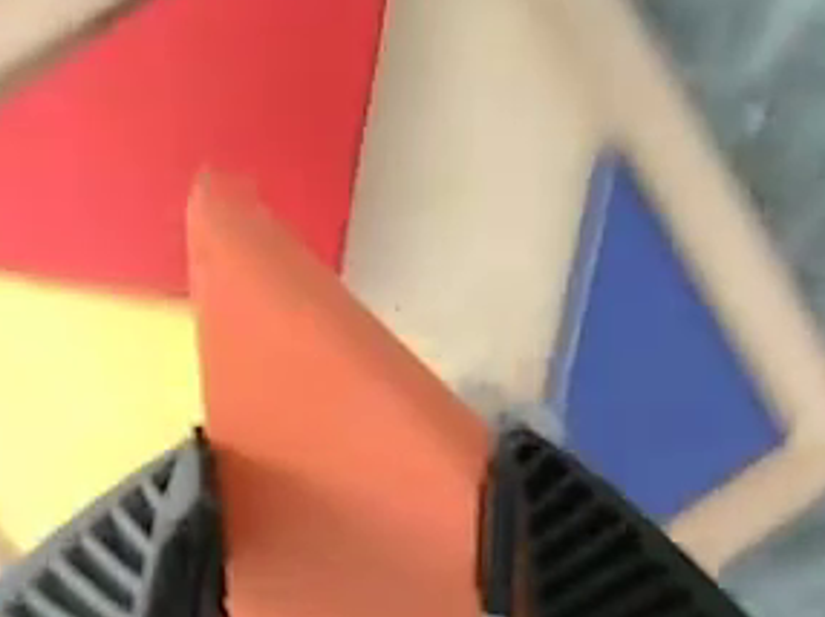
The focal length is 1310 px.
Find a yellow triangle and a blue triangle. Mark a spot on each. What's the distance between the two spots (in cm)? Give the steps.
Yellow triangle: at (4, 402), depth ≈ 15.9 cm
Blue triangle: at (638, 356), depth ≈ 16.4 cm
Gap in the image plane ≈ 7.8 cm
Depth gap = 16.4 - 15.9 = 0.5 cm
Straight-line distance = √(gap in the image plane² + depth gap²) = √(7.8² + 0.5²) = 7.8 cm
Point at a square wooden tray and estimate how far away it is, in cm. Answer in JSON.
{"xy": [471, 168], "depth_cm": 15.7}
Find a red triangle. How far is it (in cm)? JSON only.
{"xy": [168, 111], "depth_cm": 15.3}
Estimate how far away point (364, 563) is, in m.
0.12
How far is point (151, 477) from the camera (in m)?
0.12
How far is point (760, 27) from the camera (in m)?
0.16
